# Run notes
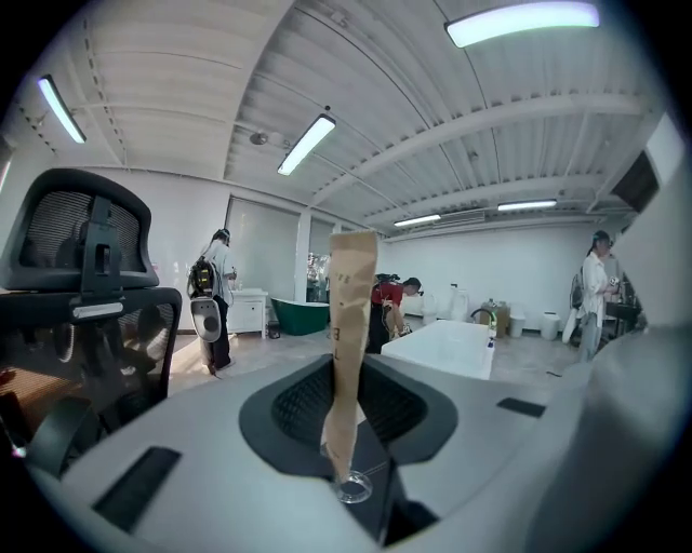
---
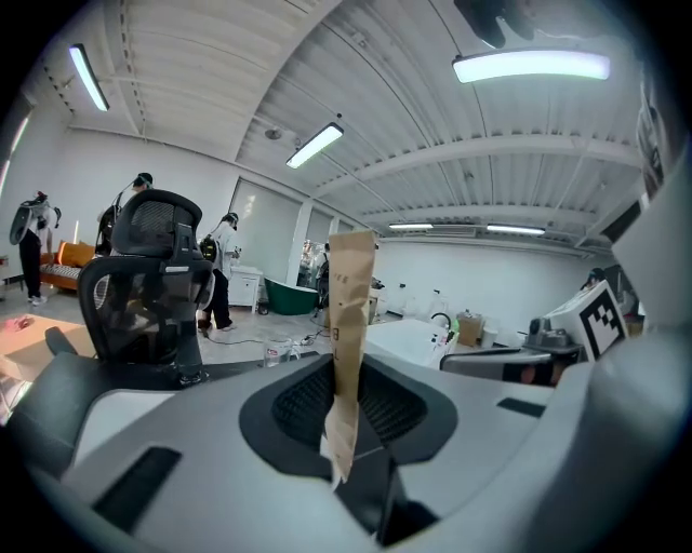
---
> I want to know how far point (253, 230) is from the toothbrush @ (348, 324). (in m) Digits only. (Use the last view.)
3.67
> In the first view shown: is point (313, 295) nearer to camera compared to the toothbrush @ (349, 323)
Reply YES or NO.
NO
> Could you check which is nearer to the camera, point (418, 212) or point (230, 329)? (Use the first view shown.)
point (230, 329)
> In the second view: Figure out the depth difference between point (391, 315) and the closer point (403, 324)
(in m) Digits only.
2.75
